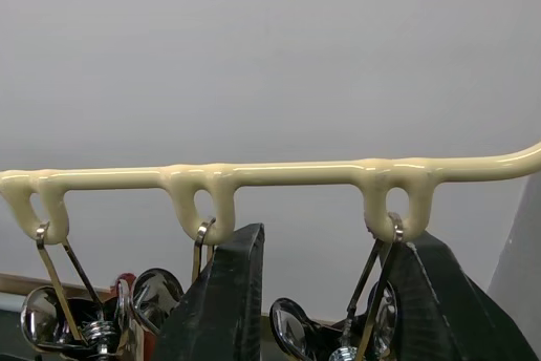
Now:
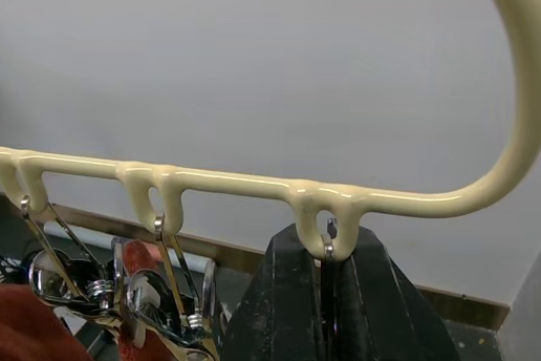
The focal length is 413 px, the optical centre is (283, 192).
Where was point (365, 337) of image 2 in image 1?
on the gripper
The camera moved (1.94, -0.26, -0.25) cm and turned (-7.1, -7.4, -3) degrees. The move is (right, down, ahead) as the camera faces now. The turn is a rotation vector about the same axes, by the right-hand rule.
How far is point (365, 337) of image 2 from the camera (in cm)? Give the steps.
Match in image 1: it moves with the camera, so can't triangulate
Depth by eye ≈ 6.3 cm
